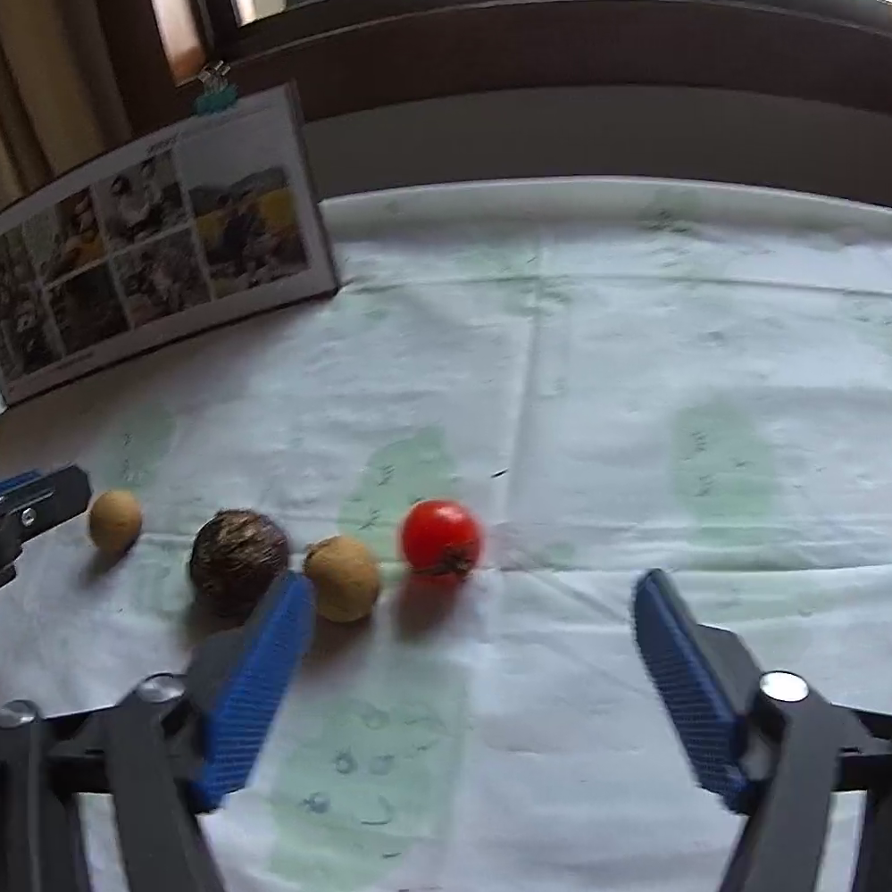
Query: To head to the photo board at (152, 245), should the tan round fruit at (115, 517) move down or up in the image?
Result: Up
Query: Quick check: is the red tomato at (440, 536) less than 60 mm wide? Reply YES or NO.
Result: YES
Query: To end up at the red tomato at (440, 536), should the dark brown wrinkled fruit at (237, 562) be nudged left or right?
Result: Right
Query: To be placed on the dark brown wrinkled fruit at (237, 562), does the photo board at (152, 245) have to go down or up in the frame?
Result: Down
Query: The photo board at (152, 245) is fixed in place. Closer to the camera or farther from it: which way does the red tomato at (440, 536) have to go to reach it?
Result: Farther
